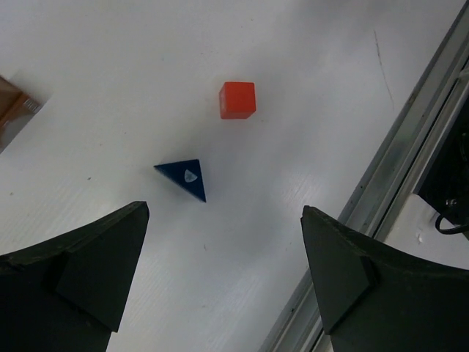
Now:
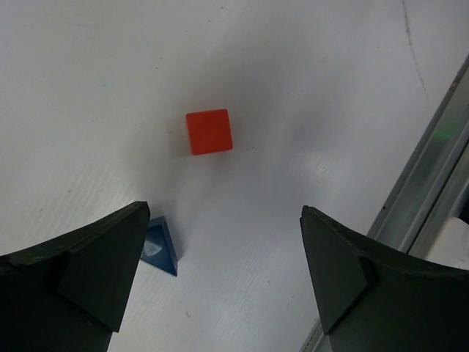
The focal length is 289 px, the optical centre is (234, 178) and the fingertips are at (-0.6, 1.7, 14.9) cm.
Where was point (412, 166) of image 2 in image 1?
[382, 157]
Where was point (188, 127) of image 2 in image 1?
[226, 90]
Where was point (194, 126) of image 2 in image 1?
[230, 90]
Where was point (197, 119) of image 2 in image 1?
[232, 86]
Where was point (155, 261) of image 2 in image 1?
[191, 187]
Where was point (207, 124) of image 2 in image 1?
[239, 90]
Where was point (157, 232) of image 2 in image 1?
[195, 165]
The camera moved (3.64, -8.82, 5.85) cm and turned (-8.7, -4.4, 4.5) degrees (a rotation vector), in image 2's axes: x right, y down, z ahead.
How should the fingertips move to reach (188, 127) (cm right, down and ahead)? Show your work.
Same point in image 1: (226, 90)
Lens distortion: small
With the camera's turn undone = (226, 90) rotated by (8.7, 4.4, -4.5) degrees = (239, 39)
Shift in y = 39 - 127 = -88 px
Pixels from centre = 39 - 178 = -139 px
Depth = (focal length * move down - pixels from centre * move ahead) / shift = (289 * (-8.82) - (-139) * 5.85) / (-88) = (-2548.98 - (-813.15)) / (-88) = -1735.83 / (-88) = 19.7 cm
Right of the camera = (x - centre x) * depth / focal length = (188 - 234) * 19.7 / 289 = -3.1 cm
Down from the camera = (y - centre y) * depth / focal length = (127 - 178) * 19.7 / 289 = -3.5 cm
Offset = (right, down, depth) - fingertips = (-3.1, -3.5, 19.7) - (-0.6, 1.7, 14.9) = (-2.5, -5.2, 4.8) cm
If I closed now, would that point be between the fingertips? no
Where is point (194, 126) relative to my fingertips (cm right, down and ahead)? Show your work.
Same point in image 1: (230, 90)
Lens distortion: small
With the camera's turn undone = (230, 90) rotated by (8.7, 4.4, -4.5) degrees = (244, 39)
Shift in y = 39 - 126 = -87 px
Pixels from centre = 39 - 178 = -139 px
Depth = (focal length * move down - pixels from centre * move ahead) / shift = (289 * (-8.82) - (-139) * 5.85) / (-87) = (-2548.98 - (-813.15)) / (-87) = -1735.83 / (-87) = 20.0 cm
Right of the camera = (x - centre x) * depth / focal length = (194 - 234) * 20.0 / 289 = -2.8 cm
Down from the camera = (y - centre y) * depth / focal length = (126 - 178) * 20.0 / 289 = -3.6 cm
Offset = (right, down, depth) - fingertips = (-2.8, -3.6, 20.0) - (-0.6, 1.7, 14.9) = (-2.2, -5.3, 5.1) cm
If I closed now, would that point be between the fingertips? no
